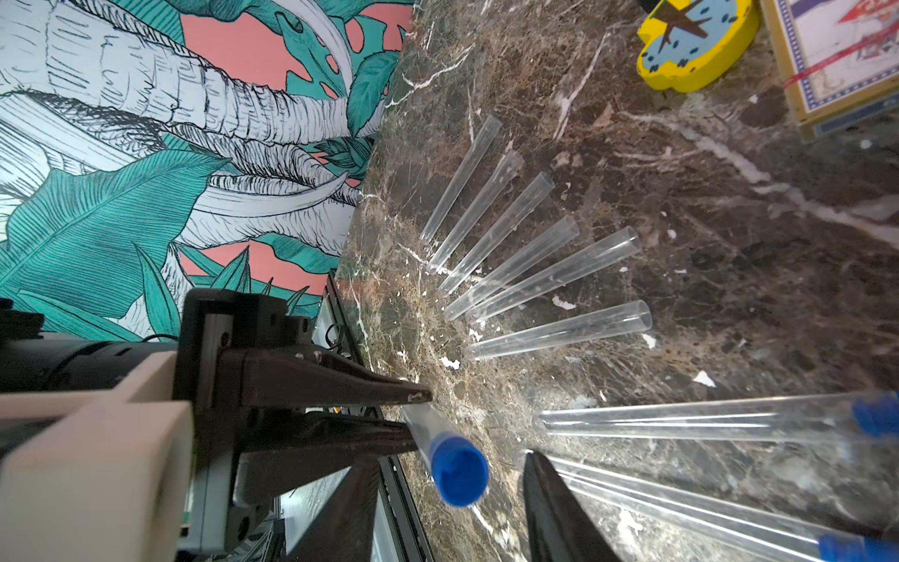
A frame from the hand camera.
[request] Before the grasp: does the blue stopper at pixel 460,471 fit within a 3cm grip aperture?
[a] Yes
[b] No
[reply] [a] Yes
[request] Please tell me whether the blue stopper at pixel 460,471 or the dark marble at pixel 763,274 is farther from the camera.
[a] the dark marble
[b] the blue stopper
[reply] [a] the dark marble
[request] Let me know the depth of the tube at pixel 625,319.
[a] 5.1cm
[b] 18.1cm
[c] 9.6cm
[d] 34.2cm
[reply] [b] 18.1cm
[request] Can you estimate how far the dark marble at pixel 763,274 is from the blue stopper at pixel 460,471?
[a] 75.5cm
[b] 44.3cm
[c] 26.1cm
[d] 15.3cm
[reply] [d] 15.3cm
